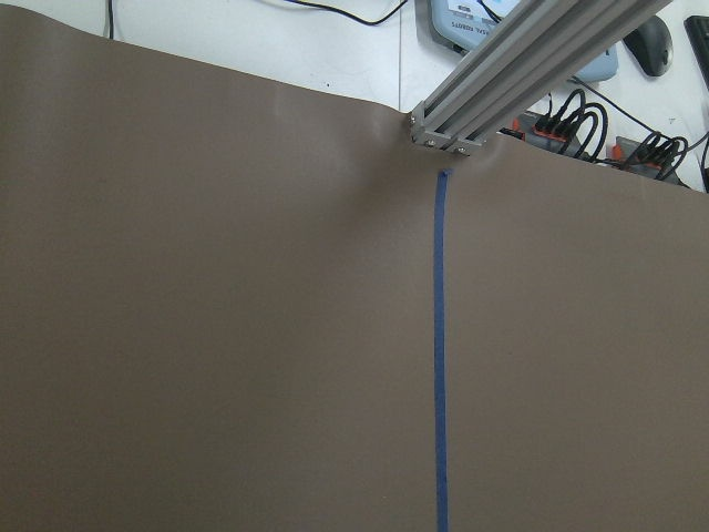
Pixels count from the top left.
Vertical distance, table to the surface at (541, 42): 16 cm
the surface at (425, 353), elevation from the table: 0 cm
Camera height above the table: 39 cm
